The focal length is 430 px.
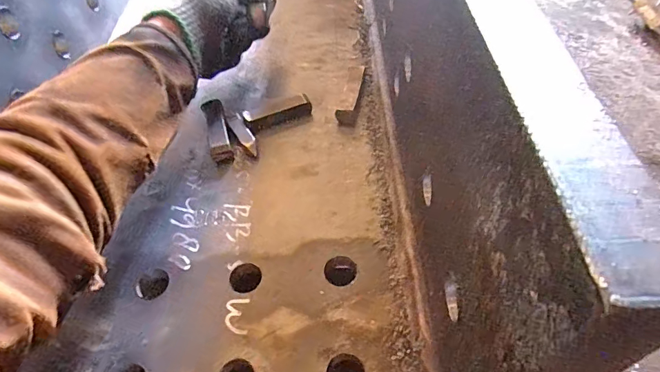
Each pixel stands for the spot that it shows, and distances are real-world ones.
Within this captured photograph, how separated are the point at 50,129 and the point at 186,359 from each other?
0.175 m

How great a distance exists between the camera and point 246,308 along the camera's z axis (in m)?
0.324

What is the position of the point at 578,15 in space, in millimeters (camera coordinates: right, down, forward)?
(1015, -694, 1744)

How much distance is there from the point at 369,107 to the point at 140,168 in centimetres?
24.3

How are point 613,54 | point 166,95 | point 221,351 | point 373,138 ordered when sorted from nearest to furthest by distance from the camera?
1. point 221,351
2. point 166,95
3. point 373,138
4. point 613,54

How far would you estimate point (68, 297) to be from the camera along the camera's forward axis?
9.33 inches

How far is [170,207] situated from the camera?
1.267ft

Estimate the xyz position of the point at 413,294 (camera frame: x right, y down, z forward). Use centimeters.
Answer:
(6.2, 8.1, 32.0)

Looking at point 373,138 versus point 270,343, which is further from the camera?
point 373,138

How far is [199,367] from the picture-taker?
0.297 metres

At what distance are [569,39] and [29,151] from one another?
1.785 meters

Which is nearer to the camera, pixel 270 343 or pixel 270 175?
pixel 270 343

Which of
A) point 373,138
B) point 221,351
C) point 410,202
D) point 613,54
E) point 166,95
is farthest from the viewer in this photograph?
point 613,54

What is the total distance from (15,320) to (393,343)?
219 mm

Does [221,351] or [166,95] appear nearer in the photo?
[221,351]

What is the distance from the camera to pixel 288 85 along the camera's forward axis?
0.490 metres

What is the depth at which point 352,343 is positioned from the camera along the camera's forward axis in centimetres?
30.0

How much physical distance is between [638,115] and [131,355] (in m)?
1.527

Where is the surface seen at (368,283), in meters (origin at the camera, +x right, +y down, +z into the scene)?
(0.029, 0.075, 0.328)

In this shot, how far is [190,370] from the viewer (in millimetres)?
297

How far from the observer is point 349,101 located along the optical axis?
17.09 inches

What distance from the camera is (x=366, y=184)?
1.280 feet

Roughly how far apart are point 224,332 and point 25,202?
0.156 metres
